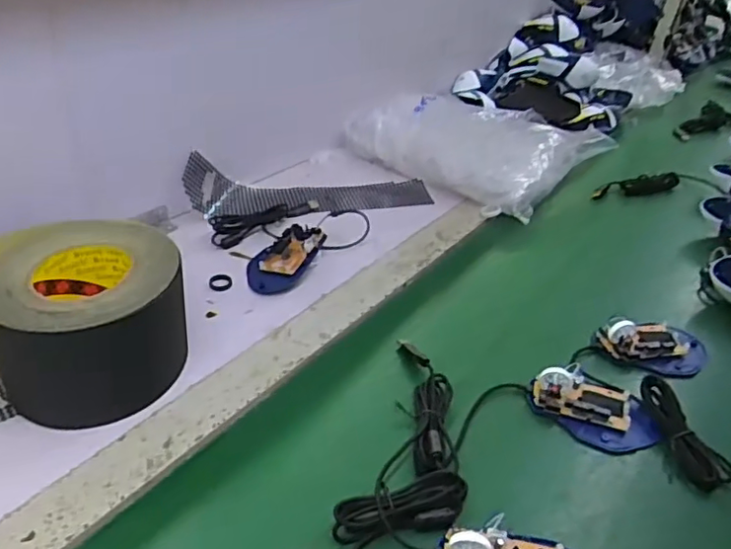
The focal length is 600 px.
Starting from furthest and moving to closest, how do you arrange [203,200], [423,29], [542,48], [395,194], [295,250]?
1. [542,48]
2. [423,29]
3. [395,194]
4. [203,200]
5. [295,250]

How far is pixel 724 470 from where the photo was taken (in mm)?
474

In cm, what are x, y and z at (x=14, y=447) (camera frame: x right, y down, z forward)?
(-27.1, 13.3, 45.8)

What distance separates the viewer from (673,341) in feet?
2.024

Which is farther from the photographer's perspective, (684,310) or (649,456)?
(684,310)

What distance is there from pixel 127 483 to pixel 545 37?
1.337 metres

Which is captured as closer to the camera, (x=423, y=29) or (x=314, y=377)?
(x=314, y=377)

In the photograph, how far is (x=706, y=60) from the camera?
1.776 meters

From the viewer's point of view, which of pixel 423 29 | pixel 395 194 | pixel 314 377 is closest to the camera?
pixel 314 377

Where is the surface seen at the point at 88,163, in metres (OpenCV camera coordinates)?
(-0.290, -0.116, 0.624)

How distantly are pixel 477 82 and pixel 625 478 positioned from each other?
3.054 feet

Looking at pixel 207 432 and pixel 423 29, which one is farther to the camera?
pixel 423 29

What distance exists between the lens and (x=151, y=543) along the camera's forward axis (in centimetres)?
40.0

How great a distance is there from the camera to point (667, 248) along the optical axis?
822mm

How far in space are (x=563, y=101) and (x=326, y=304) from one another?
0.797 m

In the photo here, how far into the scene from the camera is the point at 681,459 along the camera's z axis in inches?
19.35

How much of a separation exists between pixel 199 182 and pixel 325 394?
1.193 ft

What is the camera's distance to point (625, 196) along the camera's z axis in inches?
37.51

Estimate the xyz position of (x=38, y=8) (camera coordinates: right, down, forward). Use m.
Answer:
(-0.294, -0.239, 0.535)

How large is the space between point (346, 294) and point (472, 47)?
793 mm

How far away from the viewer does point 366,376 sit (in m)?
0.554

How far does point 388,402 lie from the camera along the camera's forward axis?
52.3cm

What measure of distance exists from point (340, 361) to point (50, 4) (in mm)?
419
